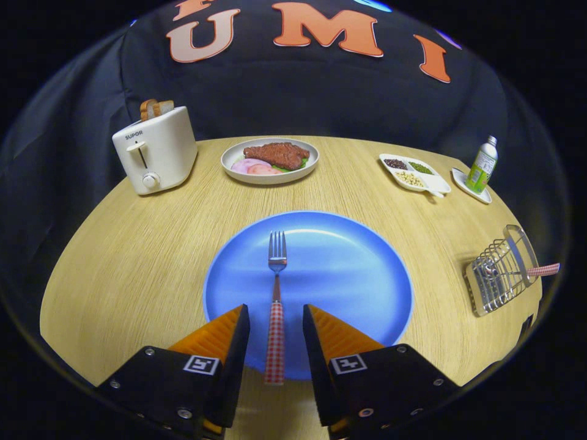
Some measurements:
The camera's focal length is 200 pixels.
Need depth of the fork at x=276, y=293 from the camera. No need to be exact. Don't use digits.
seventeen centimetres
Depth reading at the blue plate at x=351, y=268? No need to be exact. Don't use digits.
twenty-one centimetres
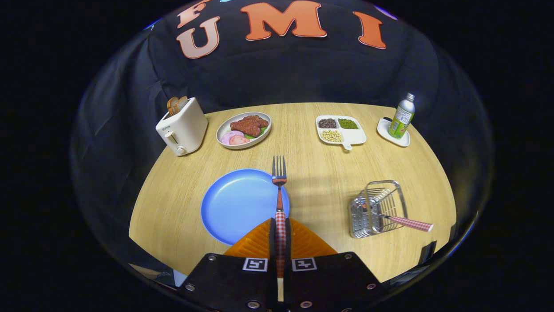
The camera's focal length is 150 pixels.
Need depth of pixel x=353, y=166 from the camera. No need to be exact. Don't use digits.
thirty-four centimetres
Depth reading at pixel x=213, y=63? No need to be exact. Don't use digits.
fifty-four centimetres
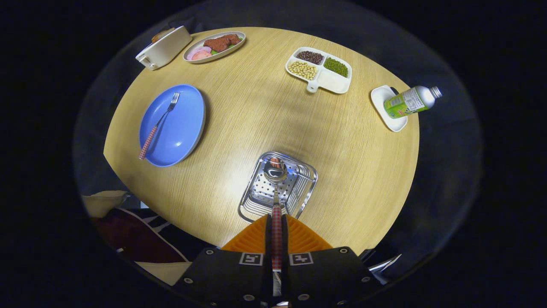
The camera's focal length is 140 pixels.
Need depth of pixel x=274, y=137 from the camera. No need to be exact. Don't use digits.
twenty-five centimetres
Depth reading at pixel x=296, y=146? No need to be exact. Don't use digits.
twenty-five centimetres
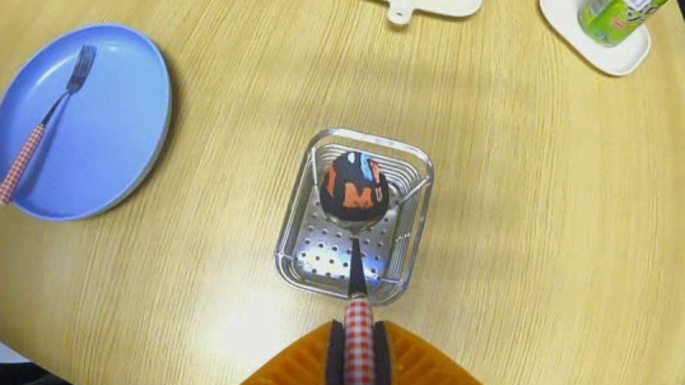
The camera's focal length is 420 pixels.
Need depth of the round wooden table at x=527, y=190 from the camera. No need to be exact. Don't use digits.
thirty-three centimetres
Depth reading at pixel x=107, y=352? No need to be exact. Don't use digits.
twenty-nine centimetres
